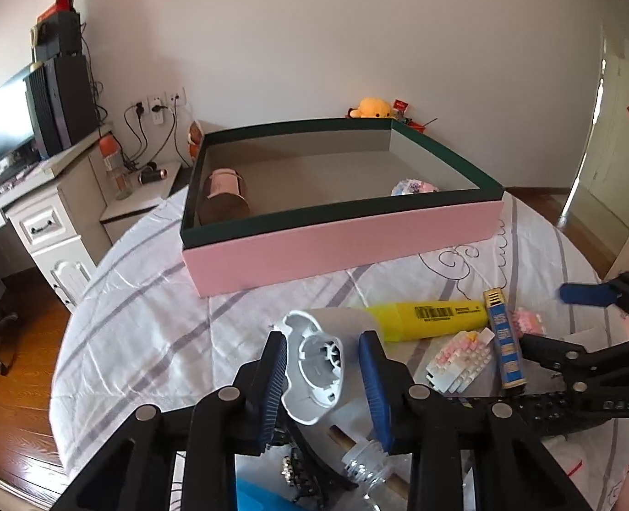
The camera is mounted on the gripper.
Operator: Does the black hair clip @ <307, 465> lie beyond 49 mm of the camera? True or false?
Robot: True.
Operator: Give me the range from the camera to the large pink box @ <339, 245>. Use millimeters. Number only.
Robot: 204
Operator: Let me know the depth of the yellow highlighter @ <426, 316>. Use millimeters. Number only.
Robot: 170
Operator: which one closer to camera, point <177, 185> or point <386, 223>?
Robot: point <386, 223>
Operator: Check whether the distance from the camera to point <295, 458> exceeds 60 mm. True or false?
Robot: True.
Operator: Which one's further back, point <264, 492> or point <558, 266>?
Robot: point <558, 266>
Operator: The pink roll @ <225, 190> vs point <122, 104>: is the first one farther from the camera? True or false?
Robot: False.
